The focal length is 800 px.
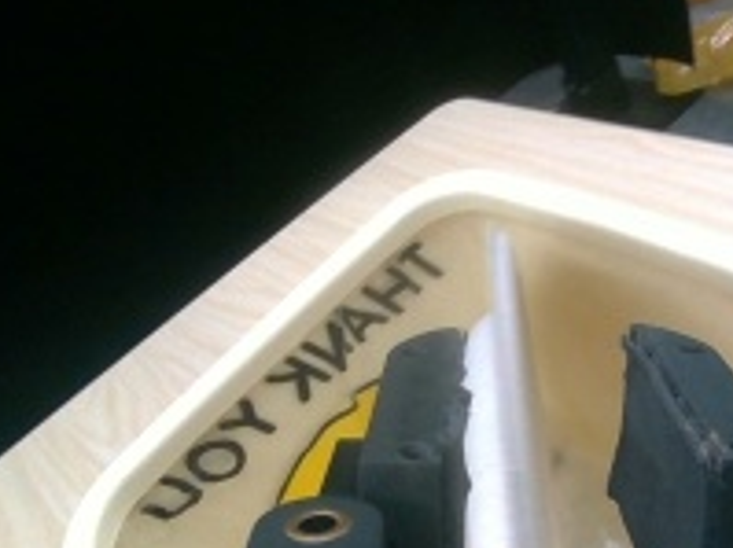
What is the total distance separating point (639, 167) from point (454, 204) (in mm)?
266

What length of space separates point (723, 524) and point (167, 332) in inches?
20.97

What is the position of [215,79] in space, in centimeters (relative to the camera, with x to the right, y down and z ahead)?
(-21.1, -27.9, 121.5)

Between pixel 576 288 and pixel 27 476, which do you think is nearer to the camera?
pixel 576 288

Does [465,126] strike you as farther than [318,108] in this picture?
No

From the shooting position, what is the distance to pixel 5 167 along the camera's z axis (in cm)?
110.0

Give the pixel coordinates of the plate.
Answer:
(513, 502)

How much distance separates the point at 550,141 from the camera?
21.00 inches

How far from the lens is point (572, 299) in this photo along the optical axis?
0.750ft

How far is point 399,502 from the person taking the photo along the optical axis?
2.92 inches

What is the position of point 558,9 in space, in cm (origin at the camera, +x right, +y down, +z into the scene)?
(36.0, -49.3, 149.6)

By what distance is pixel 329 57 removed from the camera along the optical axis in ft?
4.30

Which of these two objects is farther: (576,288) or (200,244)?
(200,244)

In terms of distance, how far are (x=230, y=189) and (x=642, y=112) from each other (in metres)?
0.92

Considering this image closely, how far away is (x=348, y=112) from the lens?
135.5 centimetres

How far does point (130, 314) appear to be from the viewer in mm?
1214

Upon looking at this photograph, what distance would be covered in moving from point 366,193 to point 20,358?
762 millimetres

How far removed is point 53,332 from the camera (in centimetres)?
117.6
